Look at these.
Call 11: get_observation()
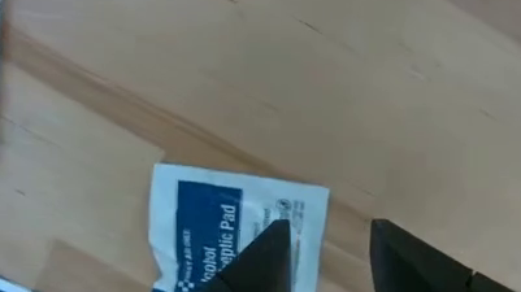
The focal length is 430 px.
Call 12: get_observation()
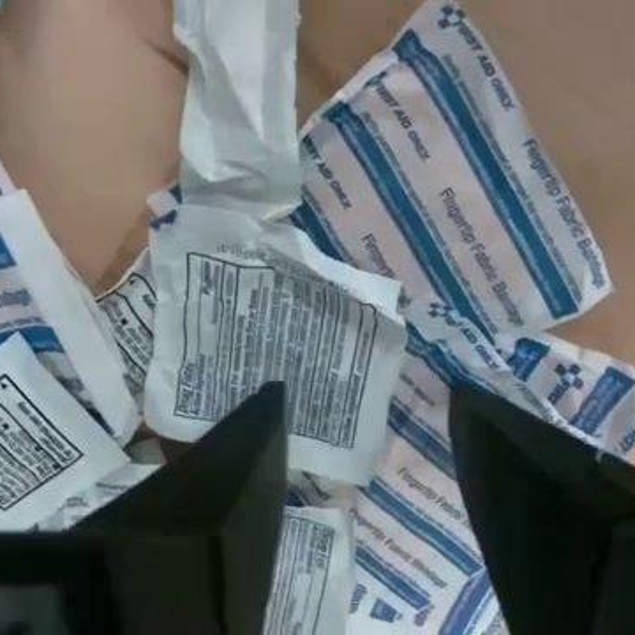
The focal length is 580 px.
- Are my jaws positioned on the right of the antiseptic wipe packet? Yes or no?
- Yes.
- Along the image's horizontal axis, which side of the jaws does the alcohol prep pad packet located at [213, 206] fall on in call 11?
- Left.
